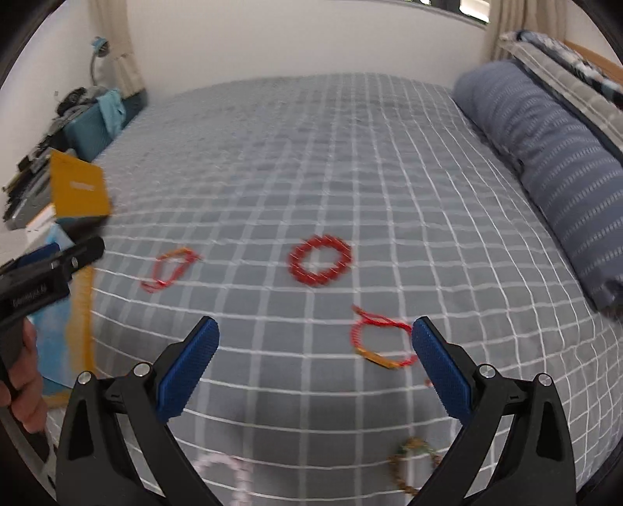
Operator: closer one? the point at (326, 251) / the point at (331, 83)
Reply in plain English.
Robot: Of the point at (326, 251) and the point at (331, 83), nearest the camera position is the point at (326, 251).
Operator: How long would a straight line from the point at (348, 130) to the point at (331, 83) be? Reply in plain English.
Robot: The actual distance between the point at (348, 130) and the point at (331, 83) is close to 0.374 meters.
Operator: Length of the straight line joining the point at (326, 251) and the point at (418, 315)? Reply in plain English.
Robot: Measured in 3D, the distance from the point at (326, 251) to the point at (418, 315) is 0.134 meters.
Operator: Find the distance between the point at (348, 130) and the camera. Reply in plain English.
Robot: The camera sees the point at (348, 130) at a depth of 0.541 meters.
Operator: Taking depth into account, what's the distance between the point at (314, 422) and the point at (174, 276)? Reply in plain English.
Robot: The segment joining the point at (314, 422) and the point at (174, 276) has a length of 0.239 meters.
